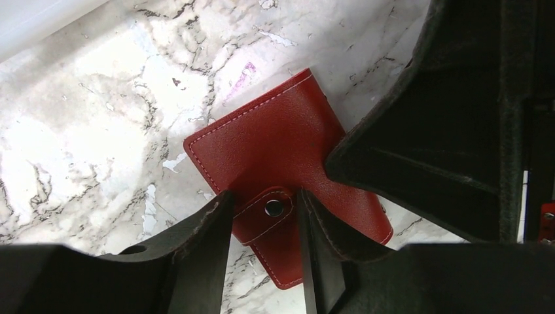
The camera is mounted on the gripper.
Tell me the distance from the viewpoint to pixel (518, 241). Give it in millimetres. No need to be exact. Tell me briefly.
About 85 millimetres from the camera.
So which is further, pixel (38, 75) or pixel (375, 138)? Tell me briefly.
Pixel (38, 75).
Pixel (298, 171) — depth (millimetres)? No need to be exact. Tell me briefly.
148 millimetres or so.
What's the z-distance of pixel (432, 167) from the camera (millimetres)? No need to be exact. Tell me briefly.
Pixel (432, 167) sits about 99 millimetres away.
